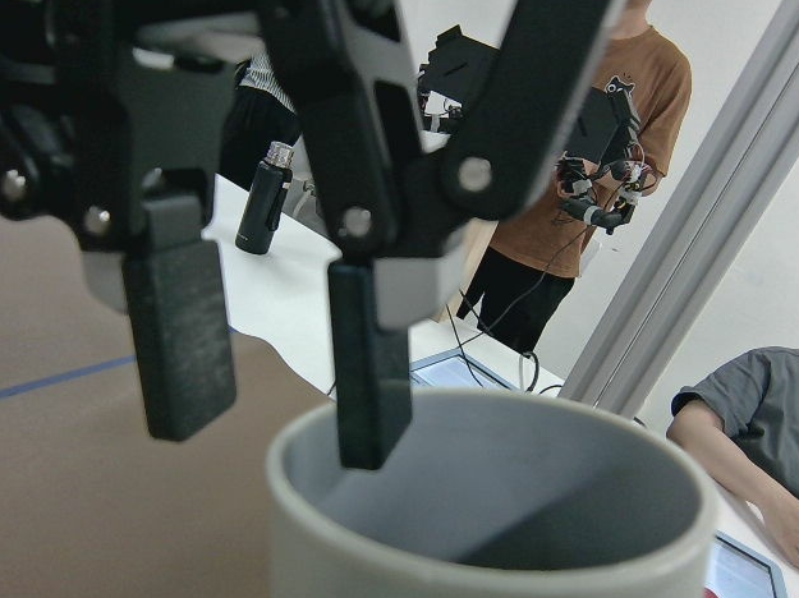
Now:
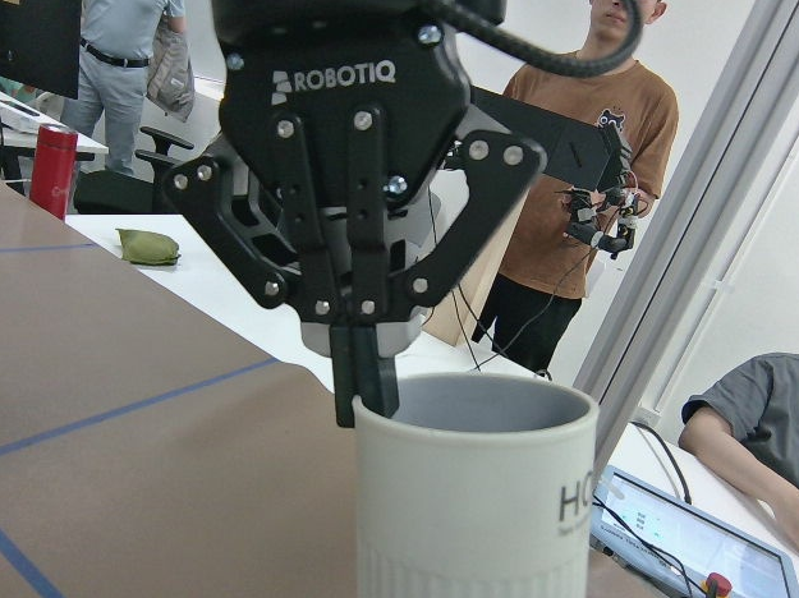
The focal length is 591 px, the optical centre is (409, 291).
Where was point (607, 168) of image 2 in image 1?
[614, 138]
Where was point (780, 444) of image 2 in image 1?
[772, 443]
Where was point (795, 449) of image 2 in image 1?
[787, 449]
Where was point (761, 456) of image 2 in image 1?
[752, 455]
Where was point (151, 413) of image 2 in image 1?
[74, 387]
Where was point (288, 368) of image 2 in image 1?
[245, 340]
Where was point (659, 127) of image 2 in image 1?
[670, 98]
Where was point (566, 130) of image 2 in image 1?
hidden
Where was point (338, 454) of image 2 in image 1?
hidden
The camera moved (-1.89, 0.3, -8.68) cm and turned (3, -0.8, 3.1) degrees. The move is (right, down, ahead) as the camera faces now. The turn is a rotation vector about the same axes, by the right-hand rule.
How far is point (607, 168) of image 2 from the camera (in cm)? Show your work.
Same point in image 1: (614, 138)
Lens distortion: small
With the camera's turn undone = (614, 138) rotated by (-3, 0.8, -3.1) degrees = (613, 159)
Shift in y = 159 - 168 = -9 px, too small to triangulate
Depth by eye ≈ 115.5 cm
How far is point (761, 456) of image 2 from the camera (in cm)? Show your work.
Same point in image 1: (752, 455)
Lens distortion: small
With the camera's turn undone = (752, 455) rotated by (-3, 0.8, -3.1) degrees = (778, 471)
Shift in x = 778 - 761 = 17 px
Pixels from centre = 778 - 409 = 369 px
Depth = (focal length · move right - pixels from centre · move ahead) / shift = (591 · (-1.89) - 369 · (-8.68)) / 17 = (-1116.99 - (-3202.92)) / 17 = 2085.93 / 17 = 122.7 cm
